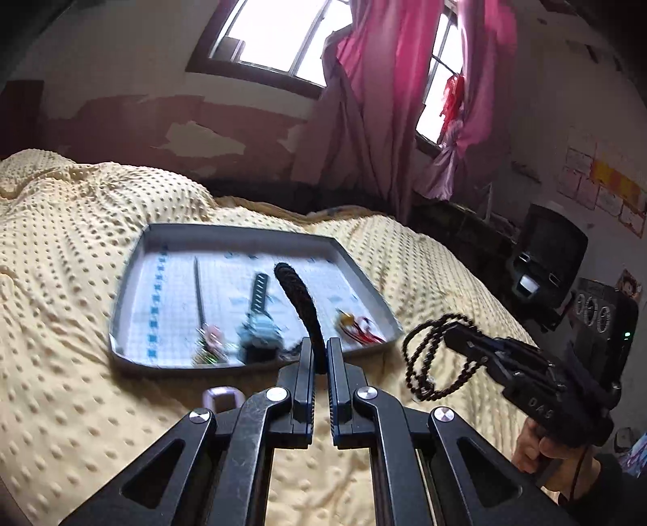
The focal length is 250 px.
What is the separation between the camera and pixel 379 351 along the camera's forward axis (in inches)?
12.36

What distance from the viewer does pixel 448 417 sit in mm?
63

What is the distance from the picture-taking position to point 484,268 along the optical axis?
133.6cm

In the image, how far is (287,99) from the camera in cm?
89.5

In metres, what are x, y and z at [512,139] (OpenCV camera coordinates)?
(1.480, -1.096, 1.243)

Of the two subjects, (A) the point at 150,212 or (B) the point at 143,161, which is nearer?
(A) the point at 150,212

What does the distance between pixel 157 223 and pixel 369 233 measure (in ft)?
1.524

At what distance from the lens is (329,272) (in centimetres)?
43.8

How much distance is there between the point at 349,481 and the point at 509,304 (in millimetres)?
1416

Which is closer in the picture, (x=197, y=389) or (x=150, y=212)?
(x=197, y=389)

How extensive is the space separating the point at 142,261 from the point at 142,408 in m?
0.220

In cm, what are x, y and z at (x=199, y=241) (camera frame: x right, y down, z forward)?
(-19.2, -6.5, 36.1)

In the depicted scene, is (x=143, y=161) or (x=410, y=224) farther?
(x=410, y=224)

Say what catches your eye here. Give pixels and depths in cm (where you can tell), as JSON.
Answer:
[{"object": "black hair tie", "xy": [297, 300]}, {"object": "black chair", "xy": [550, 251]}, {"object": "grey tray", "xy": [130, 283], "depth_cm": 24.0}, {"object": "watch", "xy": [259, 320], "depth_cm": 23.1}, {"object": "thin stick", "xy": [199, 295], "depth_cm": 28.8}, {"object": "beads", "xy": [429, 360]}]

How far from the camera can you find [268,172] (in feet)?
3.492

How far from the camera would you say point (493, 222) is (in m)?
1.452

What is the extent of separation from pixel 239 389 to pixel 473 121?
186.3 centimetres

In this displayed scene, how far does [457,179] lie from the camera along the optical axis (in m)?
1.310
